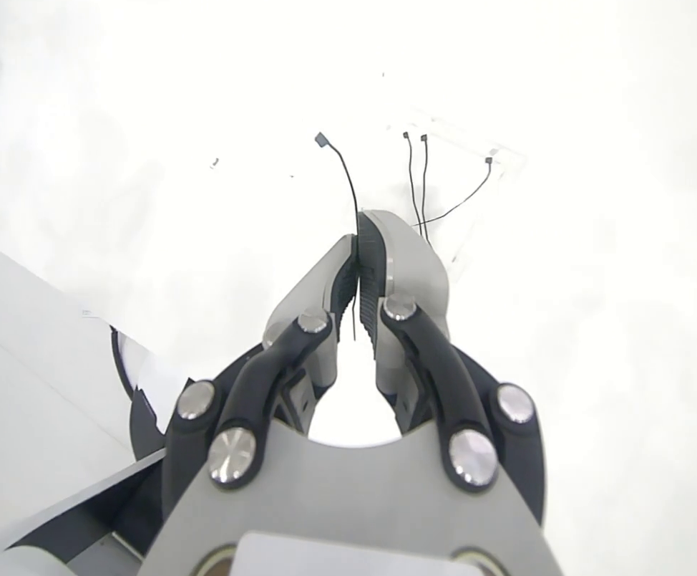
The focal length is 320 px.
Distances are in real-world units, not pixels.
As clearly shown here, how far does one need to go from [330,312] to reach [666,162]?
0.253 meters

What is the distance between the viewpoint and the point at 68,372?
1401 mm

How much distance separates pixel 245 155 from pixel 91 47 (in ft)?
0.649

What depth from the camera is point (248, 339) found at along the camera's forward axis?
1.061ft

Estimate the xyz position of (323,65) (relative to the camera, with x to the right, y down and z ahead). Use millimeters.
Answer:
(-20, -182, 231)

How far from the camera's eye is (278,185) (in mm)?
271

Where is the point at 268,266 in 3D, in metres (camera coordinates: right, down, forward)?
(-0.073, -0.022, 0.296)

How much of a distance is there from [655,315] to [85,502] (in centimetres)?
69.6

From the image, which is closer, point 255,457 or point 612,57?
point 255,457

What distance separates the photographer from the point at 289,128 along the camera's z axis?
0.833ft

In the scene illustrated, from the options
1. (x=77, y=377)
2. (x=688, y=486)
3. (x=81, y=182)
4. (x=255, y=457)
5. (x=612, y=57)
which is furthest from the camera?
(x=77, y=377)

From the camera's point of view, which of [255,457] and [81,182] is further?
[81,182]

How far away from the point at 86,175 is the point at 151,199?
0.083 metres

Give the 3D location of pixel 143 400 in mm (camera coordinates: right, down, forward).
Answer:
(-493, 257, 850)

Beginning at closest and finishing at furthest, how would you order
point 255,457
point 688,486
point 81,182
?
point 255,457
point 688,486
point 81,182

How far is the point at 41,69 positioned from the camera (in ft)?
0.994

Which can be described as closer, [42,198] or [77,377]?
[42,198]

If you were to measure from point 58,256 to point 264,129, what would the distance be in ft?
0.945

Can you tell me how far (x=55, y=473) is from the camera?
156.3 cm

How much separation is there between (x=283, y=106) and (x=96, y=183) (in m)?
0.224

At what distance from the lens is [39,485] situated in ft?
5.286

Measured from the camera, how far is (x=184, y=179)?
29.5 centimetres

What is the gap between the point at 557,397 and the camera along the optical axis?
0.258 metres
